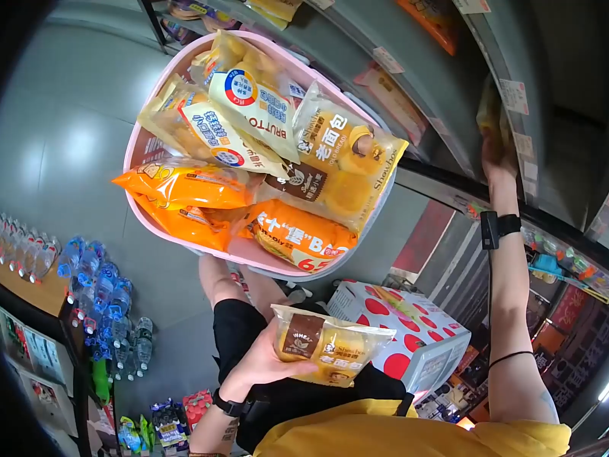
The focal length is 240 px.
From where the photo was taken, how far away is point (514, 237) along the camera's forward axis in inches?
11.75

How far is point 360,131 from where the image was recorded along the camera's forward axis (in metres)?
0.283

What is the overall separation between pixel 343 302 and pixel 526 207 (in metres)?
1.142

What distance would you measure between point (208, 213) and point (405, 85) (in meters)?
0.340

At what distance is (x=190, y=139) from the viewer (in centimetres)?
25.5

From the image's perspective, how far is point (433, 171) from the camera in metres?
0.688

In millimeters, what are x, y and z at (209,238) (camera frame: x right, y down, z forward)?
(-92, 10, 212)

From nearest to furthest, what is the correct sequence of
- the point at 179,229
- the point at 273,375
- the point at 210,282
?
the point at 179,229, the point at 273,375, the point at 210,282

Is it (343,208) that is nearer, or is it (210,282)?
(343,208)

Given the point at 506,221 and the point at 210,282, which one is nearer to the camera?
the point at 506,221

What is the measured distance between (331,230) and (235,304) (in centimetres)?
36.9

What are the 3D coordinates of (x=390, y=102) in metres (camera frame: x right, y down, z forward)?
(0.185, -0.283, 0.445)

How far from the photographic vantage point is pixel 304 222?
33.4 cm

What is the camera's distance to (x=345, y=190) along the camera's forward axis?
1.070 ft

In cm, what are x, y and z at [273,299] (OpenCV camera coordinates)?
(-11.0, 24.4, 78.1)

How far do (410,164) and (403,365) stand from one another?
92.1cm

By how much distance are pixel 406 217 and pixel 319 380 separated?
169.4 centimetres

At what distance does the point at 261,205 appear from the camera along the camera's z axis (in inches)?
12.77

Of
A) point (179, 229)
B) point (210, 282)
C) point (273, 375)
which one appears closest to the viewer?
point (179, 229)

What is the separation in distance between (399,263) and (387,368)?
1.731 m

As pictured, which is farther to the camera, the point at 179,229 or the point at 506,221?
the point at 506,221

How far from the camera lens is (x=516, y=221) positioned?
303 mm

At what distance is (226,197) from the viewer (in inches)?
8.36
